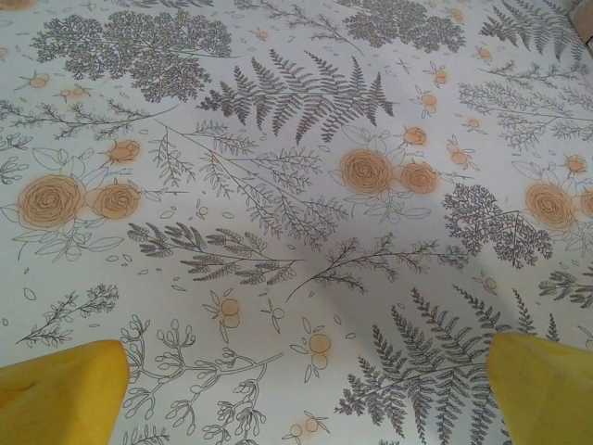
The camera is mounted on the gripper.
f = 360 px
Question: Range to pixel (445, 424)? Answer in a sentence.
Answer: From the look of it, pixel (445, 424) is 204 millimetres from the camera.

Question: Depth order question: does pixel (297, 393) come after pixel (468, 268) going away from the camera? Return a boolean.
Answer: false

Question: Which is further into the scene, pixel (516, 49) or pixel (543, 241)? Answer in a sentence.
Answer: Out of pixel (516, 49) and pixel (543, 241), the one further from the camera is pixel (516, 49).

